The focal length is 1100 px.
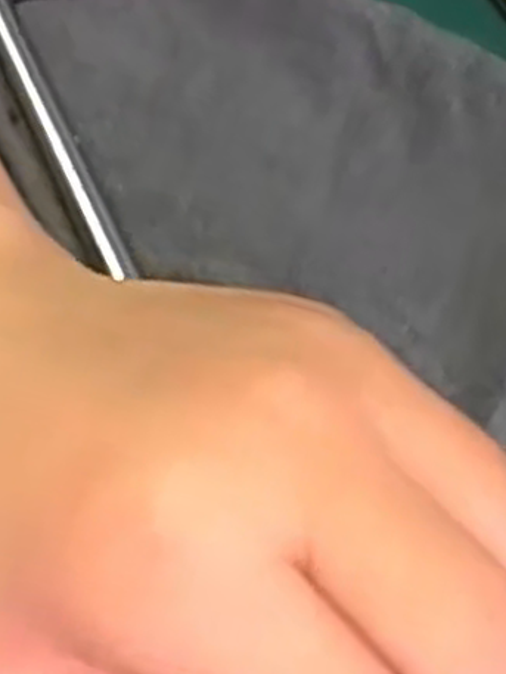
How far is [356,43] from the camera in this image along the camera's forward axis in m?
0.225

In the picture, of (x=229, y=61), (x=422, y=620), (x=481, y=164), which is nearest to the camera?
(x=422, y=620)

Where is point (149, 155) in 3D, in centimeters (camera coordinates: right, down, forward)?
(-2.1, -3.8, 23.1)

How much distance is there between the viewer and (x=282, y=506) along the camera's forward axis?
5.13 inches

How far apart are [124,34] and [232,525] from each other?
148 mm

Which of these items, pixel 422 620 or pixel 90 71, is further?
pixel 90 71

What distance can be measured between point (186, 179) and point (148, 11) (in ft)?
0.140

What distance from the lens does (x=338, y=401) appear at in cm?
14.2

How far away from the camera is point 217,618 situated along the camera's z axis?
0.124 metres

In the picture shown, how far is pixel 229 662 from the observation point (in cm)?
12.5

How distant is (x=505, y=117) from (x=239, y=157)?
2.19 inches

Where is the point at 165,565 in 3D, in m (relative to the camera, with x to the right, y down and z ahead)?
(-0.009, 0.025, 0.125)

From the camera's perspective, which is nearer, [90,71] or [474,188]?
[474,188]

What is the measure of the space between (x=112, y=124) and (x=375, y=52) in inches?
2.26

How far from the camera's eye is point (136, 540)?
0.127m

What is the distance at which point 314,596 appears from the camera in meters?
0.131

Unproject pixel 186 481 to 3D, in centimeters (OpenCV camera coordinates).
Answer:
(-0.7, 1.7, 13.0)

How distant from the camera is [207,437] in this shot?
0.133 m

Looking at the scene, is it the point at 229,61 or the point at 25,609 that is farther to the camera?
the point at 229,61

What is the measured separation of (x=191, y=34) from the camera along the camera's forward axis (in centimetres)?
23.8

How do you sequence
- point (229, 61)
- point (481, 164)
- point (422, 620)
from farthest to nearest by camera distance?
point (229, 61)
point (481, 164)
point (422, 620)

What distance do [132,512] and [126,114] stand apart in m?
0.126

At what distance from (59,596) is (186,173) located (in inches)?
4.62
